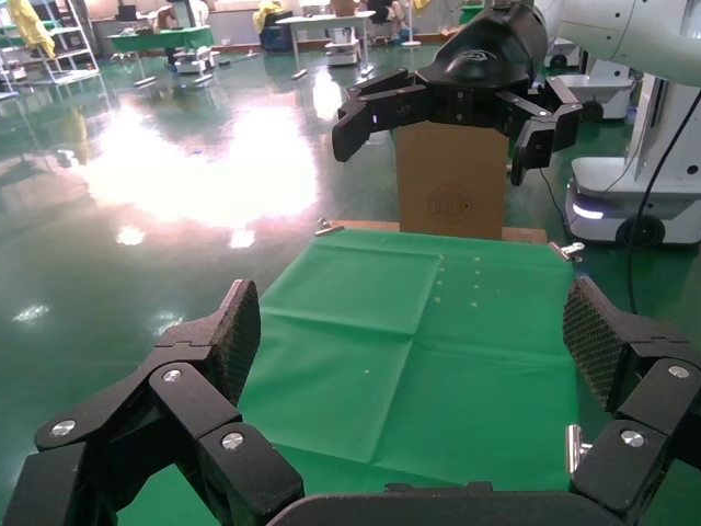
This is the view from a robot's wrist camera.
Operator: Need depth of the surface at column 606, row 244 from the camera. (Unit: millimeters)
Robot: roughly 2101 mm
Operator: From this vantage point, how far off is the surface at column 377, row 455, in millimeters?
Robot: roughly 637 mm
Operator: depth of the surface at column 684, row 242
(Unit: millimeters)
Robot: roughly 1972 mm
Operator: What's the 3D distance the surface at column 355, row 445 to the surface at column 554, row 312, in millimeters?
Robot: roughly 459 mm
